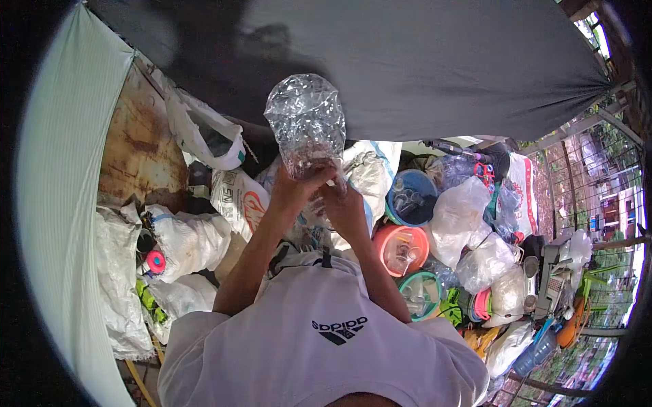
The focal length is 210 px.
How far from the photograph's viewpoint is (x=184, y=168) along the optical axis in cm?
119.5

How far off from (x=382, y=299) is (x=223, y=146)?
119.1 centimetres

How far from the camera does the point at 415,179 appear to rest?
1.271 meters

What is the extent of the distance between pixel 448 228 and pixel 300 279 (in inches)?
38.95

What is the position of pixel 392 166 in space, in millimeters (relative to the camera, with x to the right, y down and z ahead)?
(355, -198, 1073)

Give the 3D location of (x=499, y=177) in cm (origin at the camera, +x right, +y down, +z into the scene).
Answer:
(157.2, -20.9, 141.3)

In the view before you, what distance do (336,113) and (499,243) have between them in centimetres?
152.0

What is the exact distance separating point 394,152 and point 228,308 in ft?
3.280

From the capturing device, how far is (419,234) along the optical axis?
1.280 meters

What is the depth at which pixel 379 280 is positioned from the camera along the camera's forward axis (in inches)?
15.05

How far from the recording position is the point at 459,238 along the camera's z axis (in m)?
1.050

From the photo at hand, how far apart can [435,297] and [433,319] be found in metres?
1.056

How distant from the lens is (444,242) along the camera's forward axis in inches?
42.30

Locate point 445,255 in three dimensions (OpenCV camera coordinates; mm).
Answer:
(763, 352, 1170)

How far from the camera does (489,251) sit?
43.70 inches

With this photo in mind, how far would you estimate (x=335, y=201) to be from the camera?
1.218ft

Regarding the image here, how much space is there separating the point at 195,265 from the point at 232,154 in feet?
2.268

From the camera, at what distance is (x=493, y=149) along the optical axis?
1326mm

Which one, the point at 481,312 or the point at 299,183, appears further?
the point at 481,312
